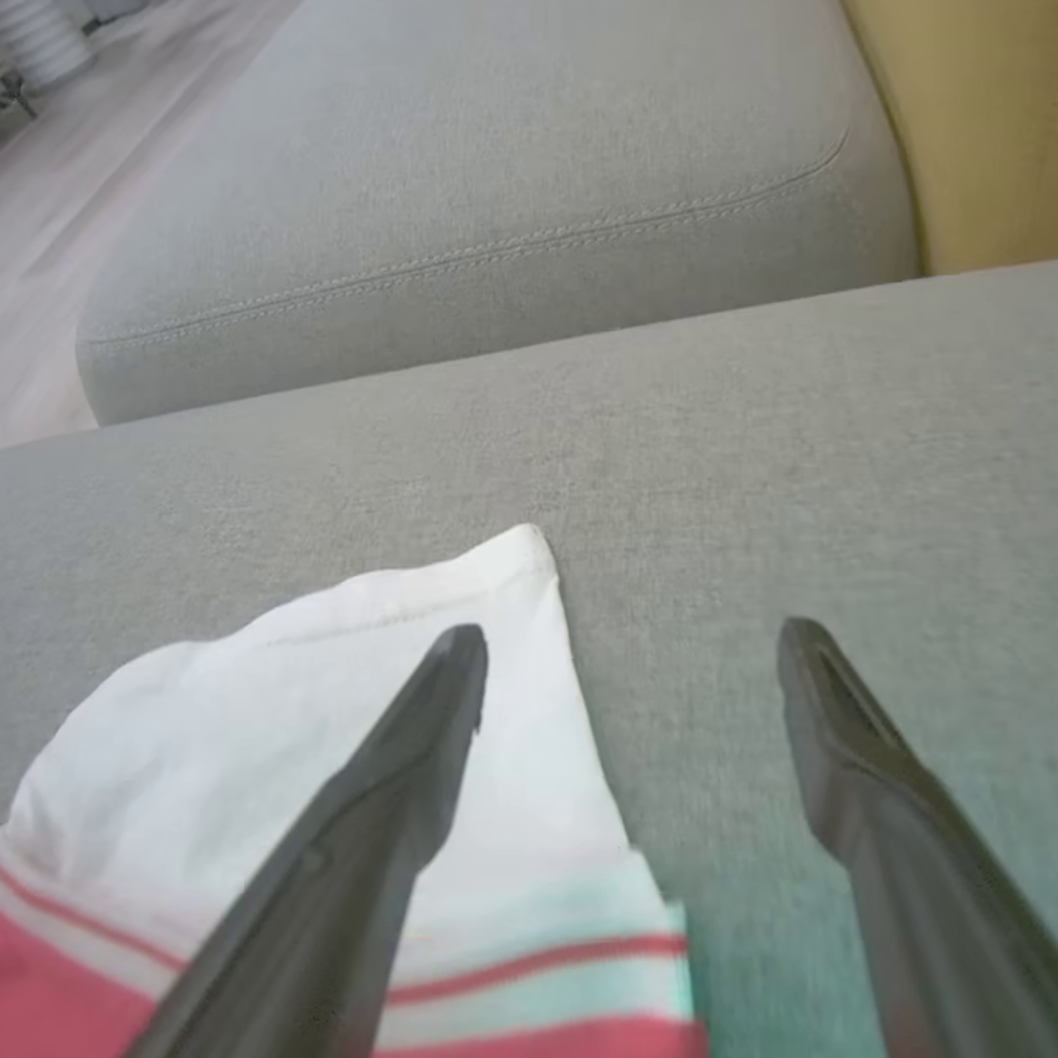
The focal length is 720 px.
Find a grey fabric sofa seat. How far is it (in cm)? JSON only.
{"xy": [485, 174], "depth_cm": 40.9}
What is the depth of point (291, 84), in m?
0.56
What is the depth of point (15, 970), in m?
0.15
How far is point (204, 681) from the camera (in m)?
0.18
